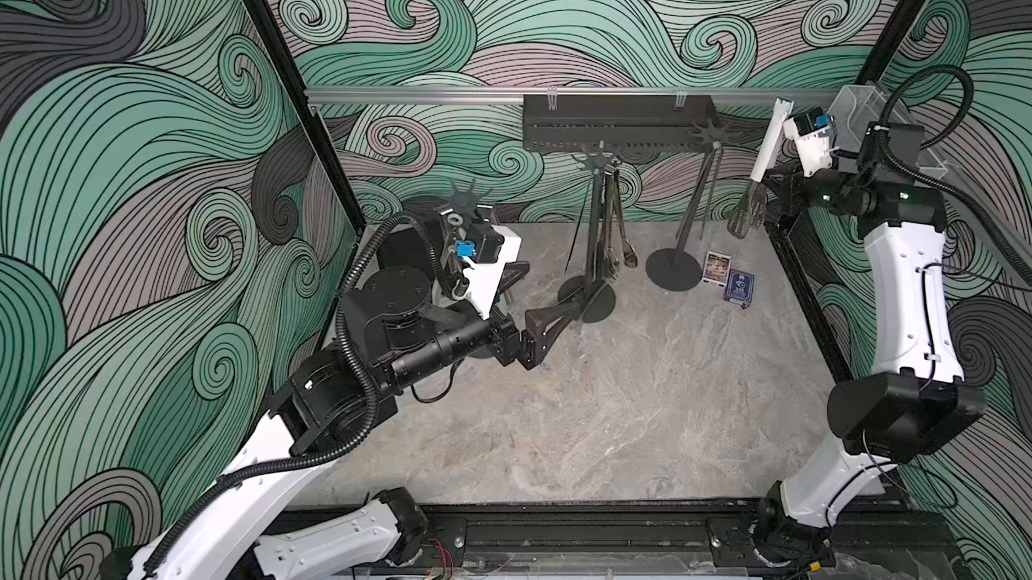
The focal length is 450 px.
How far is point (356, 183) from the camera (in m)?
1.173
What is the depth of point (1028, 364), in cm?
64.3
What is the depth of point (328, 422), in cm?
37.0
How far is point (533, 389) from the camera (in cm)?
93.2
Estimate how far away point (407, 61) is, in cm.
94.4
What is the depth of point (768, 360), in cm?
97.7
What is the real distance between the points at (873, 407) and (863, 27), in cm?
79.2
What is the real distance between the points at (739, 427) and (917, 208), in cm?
53.8
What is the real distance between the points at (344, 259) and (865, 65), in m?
1.307
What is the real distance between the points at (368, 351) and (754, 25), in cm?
92.0
